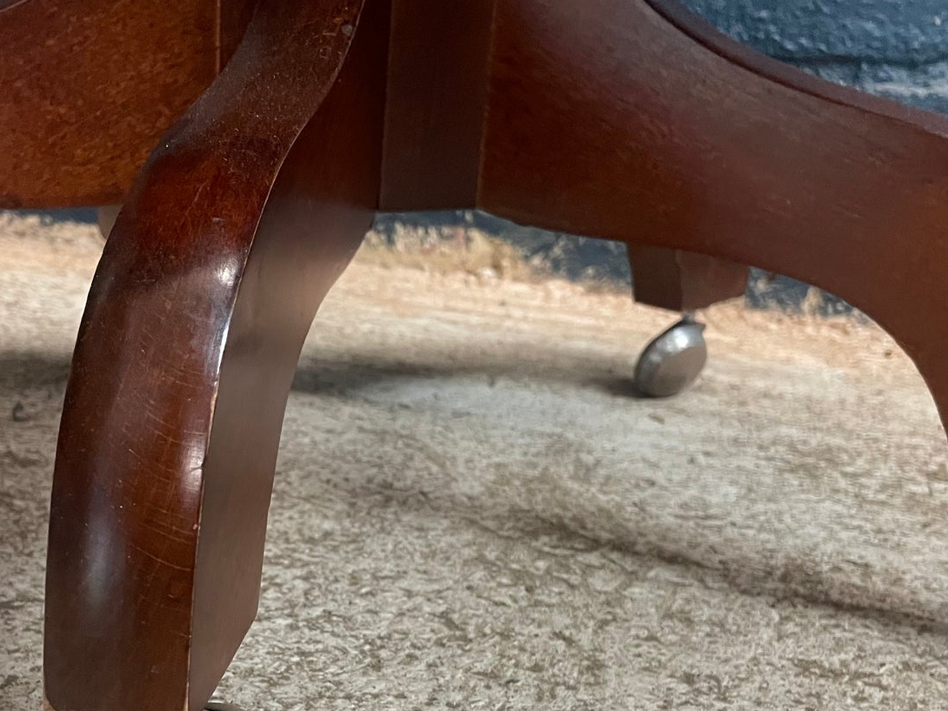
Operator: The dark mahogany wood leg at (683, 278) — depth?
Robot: About 92.4 centimetres.
